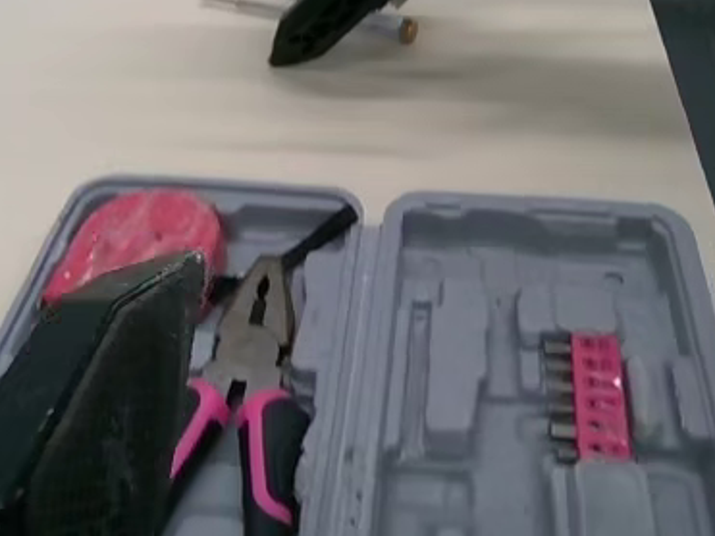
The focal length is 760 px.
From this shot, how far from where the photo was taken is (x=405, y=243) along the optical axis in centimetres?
29.7

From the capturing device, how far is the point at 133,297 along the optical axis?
0.263 feet

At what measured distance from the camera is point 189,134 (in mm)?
362

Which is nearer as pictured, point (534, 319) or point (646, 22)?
point (534, 319)

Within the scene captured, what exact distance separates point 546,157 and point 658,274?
82 millimetres

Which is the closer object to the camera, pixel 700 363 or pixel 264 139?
pixel 700 363

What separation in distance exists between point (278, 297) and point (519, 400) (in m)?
0.092

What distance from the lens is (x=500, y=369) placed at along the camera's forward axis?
0.852ft

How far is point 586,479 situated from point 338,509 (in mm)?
73

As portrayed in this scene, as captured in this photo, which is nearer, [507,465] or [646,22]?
[507,465]

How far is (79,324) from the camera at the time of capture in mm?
74

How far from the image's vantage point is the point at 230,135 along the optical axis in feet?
1.178

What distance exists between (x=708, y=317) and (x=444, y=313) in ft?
0.304

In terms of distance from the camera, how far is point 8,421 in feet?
0.209

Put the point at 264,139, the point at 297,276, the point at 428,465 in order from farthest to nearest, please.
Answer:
1. the point at 264,139
2. the point at 297,276
3. the point at 428,465

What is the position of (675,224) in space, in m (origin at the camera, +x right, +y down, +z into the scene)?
(0.122, -0.016, 0.285)

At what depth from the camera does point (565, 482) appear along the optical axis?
229 millimetres

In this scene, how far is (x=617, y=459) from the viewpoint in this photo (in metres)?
0.231

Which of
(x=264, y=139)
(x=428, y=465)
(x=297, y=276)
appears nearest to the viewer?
(x=428, y=465)

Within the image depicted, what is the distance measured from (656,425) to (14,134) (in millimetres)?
312

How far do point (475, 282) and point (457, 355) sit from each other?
0.033 metres

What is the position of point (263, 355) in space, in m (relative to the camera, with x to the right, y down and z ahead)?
(-0.031, 0.029, 0.263)

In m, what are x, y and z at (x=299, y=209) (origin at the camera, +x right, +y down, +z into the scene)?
(-0.023, -0.024, 0.306)
